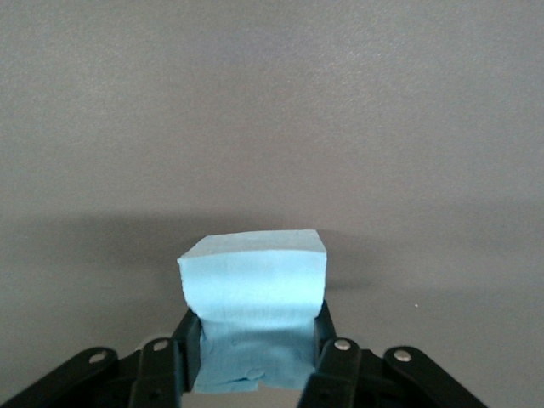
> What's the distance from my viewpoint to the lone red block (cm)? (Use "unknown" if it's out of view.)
unknown
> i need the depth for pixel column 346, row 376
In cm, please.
about 9.7 centimetres
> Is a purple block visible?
no
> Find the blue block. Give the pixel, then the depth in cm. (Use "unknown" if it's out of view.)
column 253, row 293, 14.0 centimetres
